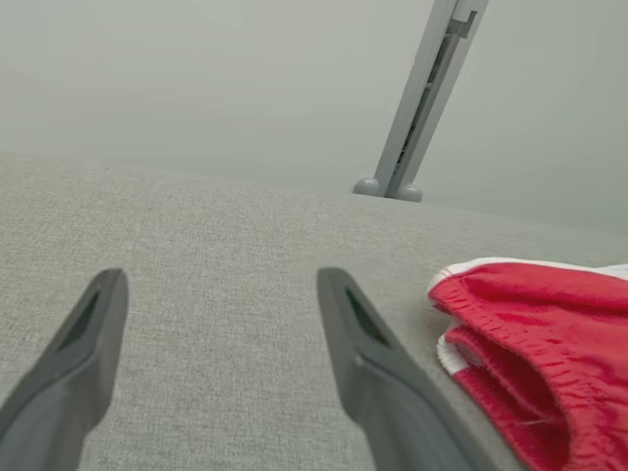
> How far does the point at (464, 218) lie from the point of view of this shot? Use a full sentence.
The estimated depth of the point at (464, 218) from the camera is 46.2 centimetres.
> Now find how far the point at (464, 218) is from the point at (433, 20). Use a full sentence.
Measured in 3D, the distance from the point at (433, 20) to the point at (464, 218) is 36.9 centimetres.
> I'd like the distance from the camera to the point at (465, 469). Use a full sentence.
In this image, the depth of the point at (465, 469) is roughly 6.5 centimetres.
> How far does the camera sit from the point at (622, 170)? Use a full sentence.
From the lens, the point at (622, 170) is about 86.4 centimetres away.
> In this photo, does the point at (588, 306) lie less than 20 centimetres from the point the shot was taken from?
no
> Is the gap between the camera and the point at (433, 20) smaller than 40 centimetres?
no
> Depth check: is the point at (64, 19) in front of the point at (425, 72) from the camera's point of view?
yes
